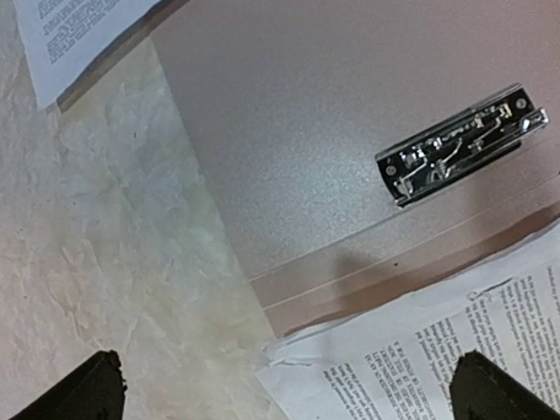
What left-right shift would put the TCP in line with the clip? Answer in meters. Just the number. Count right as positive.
0.098
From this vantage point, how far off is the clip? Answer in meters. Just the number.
0.223
